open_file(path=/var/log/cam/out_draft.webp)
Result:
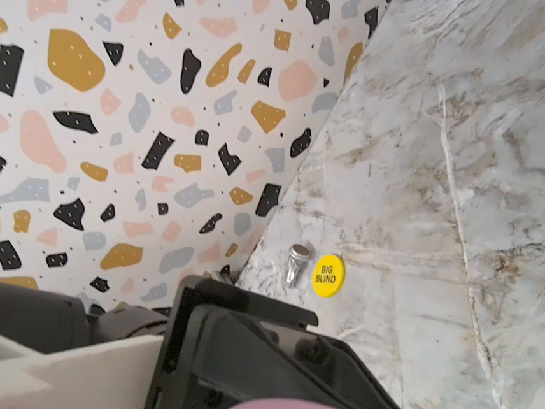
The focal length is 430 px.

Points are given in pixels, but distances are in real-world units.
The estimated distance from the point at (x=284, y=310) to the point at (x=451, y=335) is 277 mm.
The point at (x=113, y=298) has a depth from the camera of 670 mm.
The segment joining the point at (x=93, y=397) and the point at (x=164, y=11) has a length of 515 mm.
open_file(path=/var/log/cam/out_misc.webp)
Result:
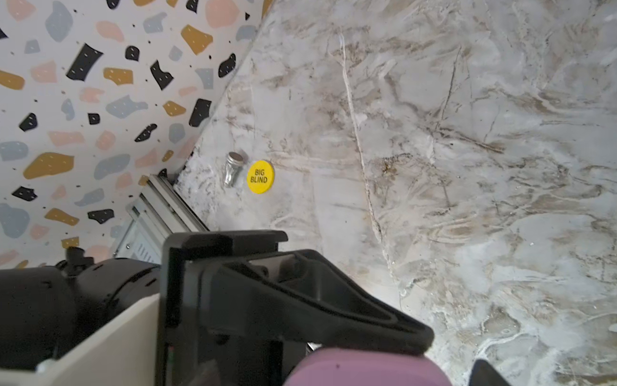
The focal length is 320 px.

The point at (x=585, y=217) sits 296 mm from the camera.
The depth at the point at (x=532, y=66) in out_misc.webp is 341 mm.
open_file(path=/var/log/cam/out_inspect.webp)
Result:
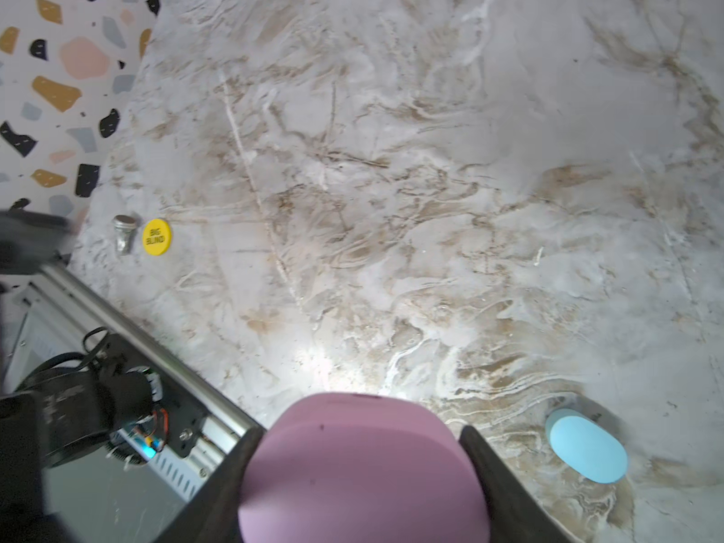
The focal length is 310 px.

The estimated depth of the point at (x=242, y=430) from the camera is 387 mm.
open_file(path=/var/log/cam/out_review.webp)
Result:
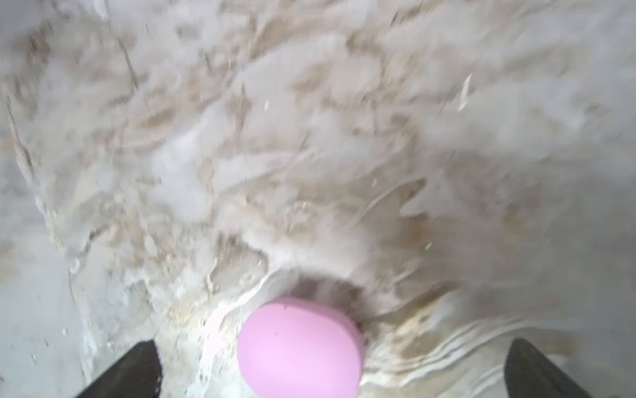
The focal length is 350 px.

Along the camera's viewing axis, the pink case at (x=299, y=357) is 175 mm out.
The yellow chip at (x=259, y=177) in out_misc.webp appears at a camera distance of 518 mm.
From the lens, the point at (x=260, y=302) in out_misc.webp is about 113 mm away.
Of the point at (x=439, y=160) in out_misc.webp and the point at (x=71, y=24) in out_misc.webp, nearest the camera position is the point at (x=439, y=160) in out_misc.webp.
